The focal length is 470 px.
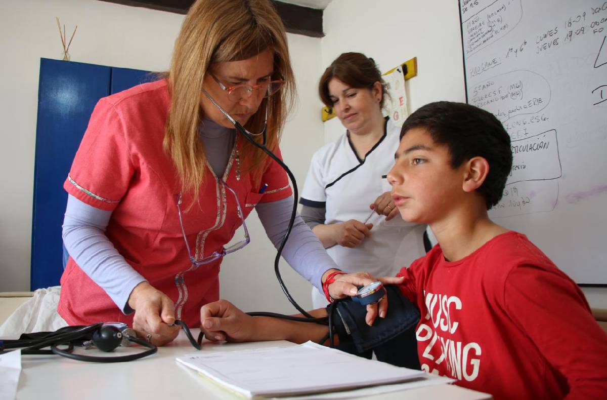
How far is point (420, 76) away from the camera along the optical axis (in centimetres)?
227

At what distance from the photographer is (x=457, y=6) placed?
2023 mm

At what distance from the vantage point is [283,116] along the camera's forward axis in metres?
1.11

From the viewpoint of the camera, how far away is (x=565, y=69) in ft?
5.00

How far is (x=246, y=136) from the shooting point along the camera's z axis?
963 mm

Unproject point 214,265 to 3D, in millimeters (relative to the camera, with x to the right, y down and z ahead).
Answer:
(-203, 149, 1061)

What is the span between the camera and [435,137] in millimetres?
970

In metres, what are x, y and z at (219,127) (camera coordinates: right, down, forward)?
(-0.18, -0.16, 1.02)

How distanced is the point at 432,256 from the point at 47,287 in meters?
2.09

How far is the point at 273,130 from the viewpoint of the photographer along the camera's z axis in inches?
43.3

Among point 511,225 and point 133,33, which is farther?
point 133,33

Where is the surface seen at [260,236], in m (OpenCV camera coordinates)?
(-0.29, 0.25, 3.18)

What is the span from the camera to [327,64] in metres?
3.36

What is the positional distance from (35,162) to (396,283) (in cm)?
215

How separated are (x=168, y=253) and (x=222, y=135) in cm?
28

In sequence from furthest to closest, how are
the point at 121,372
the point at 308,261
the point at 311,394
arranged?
1. the point at 308,261
2. the point at 121,372
3. the point at 311,394

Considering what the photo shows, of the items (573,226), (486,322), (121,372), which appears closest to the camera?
(121,372)

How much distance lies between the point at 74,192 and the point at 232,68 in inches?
14.9

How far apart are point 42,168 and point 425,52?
199cm

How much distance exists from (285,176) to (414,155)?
0.33 m

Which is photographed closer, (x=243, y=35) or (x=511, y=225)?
(x=243, y=35)

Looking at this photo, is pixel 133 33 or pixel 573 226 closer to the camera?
pixel 573 226

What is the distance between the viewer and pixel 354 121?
65.8 inches
